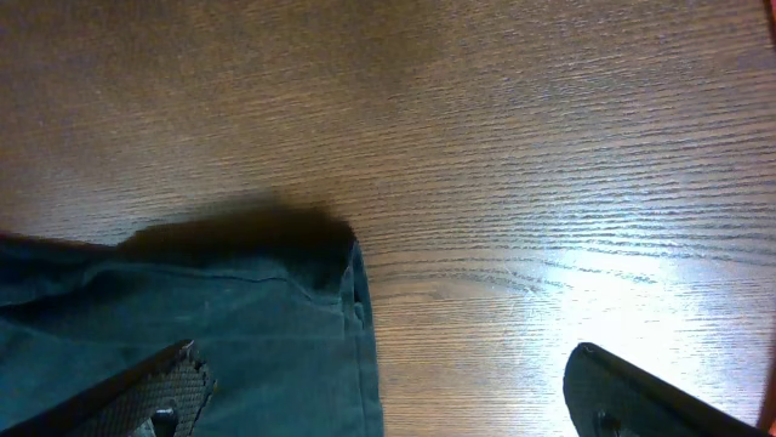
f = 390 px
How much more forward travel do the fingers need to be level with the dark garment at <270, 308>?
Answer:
97 millimeters
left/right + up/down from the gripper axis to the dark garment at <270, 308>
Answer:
61 millimeters left and 60 millimeters down
